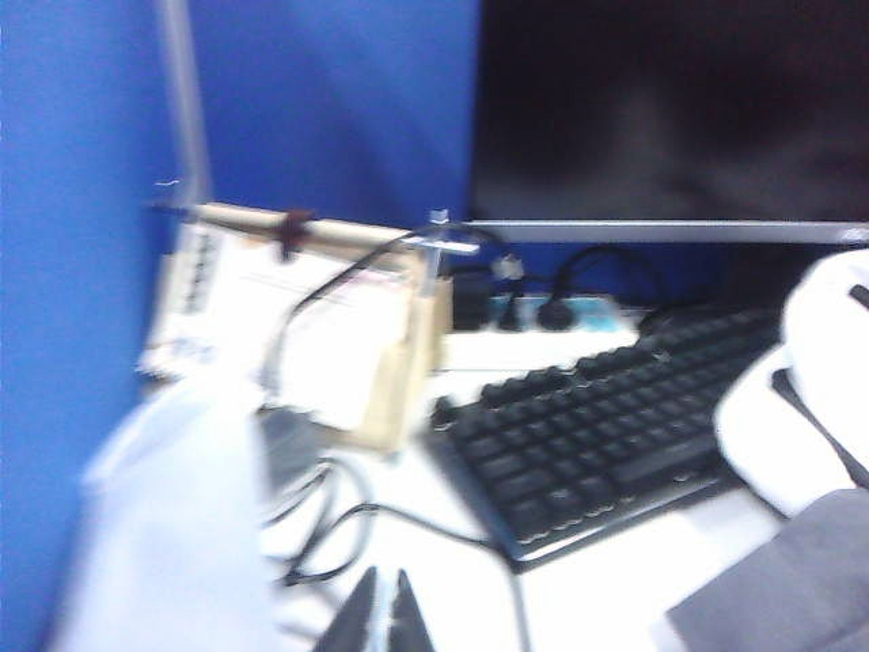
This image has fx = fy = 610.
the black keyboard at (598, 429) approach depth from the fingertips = 273 millimeters
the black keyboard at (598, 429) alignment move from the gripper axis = 111 millimeters right, 187 millimeters down
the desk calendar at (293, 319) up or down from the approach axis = down
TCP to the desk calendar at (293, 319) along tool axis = 323 millimeters
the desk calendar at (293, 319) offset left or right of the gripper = 103 millimeters left
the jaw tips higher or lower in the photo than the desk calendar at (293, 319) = lower
